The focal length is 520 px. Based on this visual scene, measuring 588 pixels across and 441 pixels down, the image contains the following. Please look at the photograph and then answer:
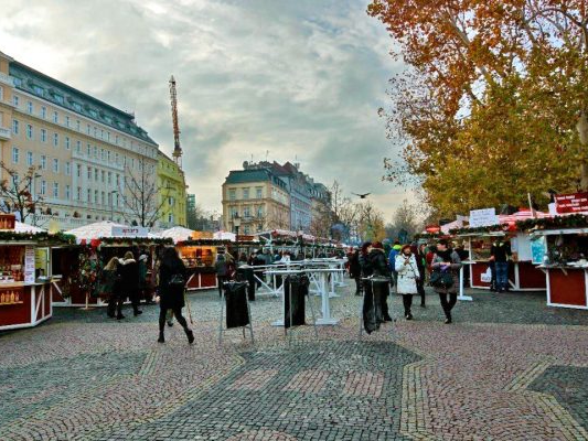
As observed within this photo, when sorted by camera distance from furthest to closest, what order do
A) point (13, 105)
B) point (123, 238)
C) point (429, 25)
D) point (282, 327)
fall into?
point (13, 105)
point (429, 25)
point (123, 238)
point (282, 327)

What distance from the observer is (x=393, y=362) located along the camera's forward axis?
25.0 ft

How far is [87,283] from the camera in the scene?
1756 centimetres

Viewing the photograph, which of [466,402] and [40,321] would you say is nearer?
[466,402]

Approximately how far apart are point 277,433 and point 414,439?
3.97ft

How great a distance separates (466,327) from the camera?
10.7 m

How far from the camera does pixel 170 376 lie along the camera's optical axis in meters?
7.09

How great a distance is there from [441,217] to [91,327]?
131 ft

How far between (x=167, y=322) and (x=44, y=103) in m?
54.6

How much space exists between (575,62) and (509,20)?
301 centimetres

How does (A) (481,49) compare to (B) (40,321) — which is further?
(A) (481,49)

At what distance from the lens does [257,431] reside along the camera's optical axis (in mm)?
4832

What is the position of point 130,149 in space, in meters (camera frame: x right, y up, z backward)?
(-23.98, 10.44, -76.22)

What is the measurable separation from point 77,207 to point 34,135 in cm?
1070

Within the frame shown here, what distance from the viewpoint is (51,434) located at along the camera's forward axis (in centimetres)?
493

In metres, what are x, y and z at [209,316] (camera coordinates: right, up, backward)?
(-2.22, -2.52, -13.60)

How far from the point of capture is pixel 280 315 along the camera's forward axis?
43.9ft

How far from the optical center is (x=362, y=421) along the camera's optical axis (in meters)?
5.07

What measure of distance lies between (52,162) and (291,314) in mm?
58320

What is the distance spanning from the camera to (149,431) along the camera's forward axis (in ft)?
16.1

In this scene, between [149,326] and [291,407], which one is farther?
[149,326]

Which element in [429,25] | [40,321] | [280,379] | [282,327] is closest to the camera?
[280,379]

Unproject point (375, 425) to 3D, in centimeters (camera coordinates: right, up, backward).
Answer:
(77, -194, -498)
